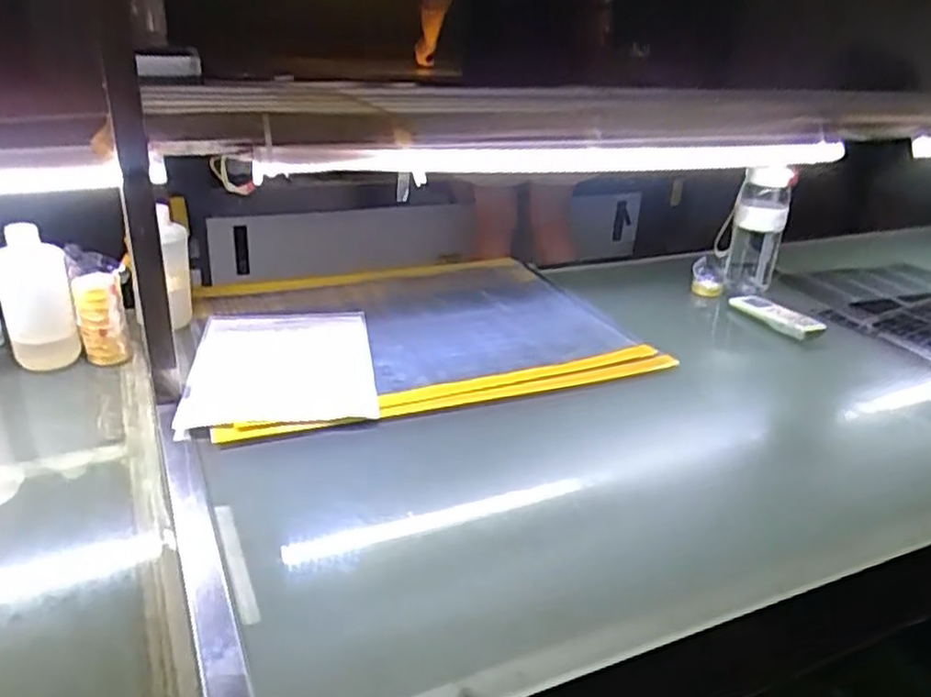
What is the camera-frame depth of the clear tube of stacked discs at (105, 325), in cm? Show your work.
Edges: (93, 272), (108, 366)
True span across the line of sight ≈ 11.5 cm
Span in pixels = √((108 - 93)² + (366 - 272)²) = 95 px
Focal length ≈ 730 px
Depth = focal length × true span / span in pixels = 730 × 11.5 / 95 = 88.4 cm
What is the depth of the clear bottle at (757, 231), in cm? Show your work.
Edges: (772, 167), (743, 295)
True span across the line of sight ≈ 23.3 cm
Span in pixels = √((772 - 743)² + (295 - 167)²) = 131 px
Depth = focal length × true span / span in pixels = 730 × 23.3 / 131 = 129.8 cm
